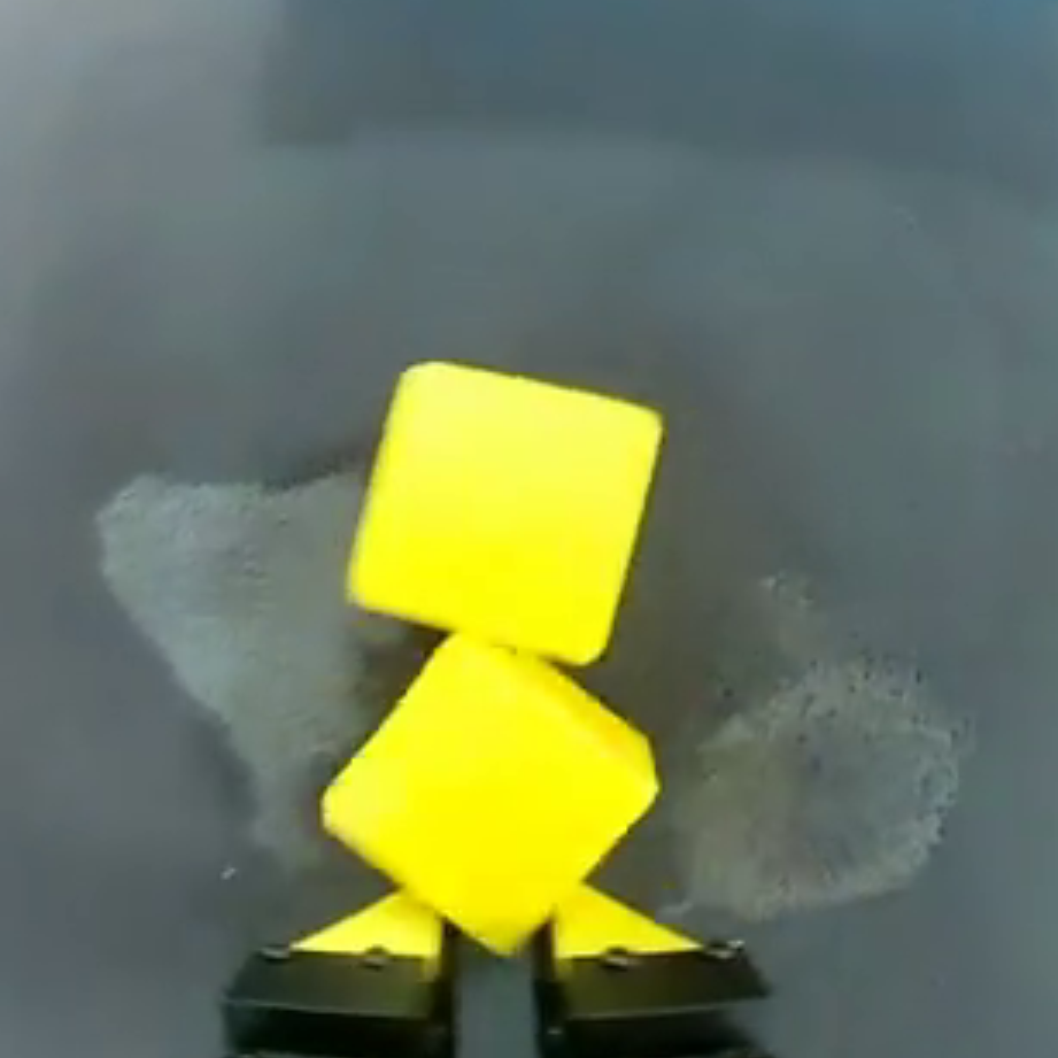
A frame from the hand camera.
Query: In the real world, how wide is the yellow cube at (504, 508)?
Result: About 1.2 inches
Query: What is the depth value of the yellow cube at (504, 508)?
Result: About 3.3 inches
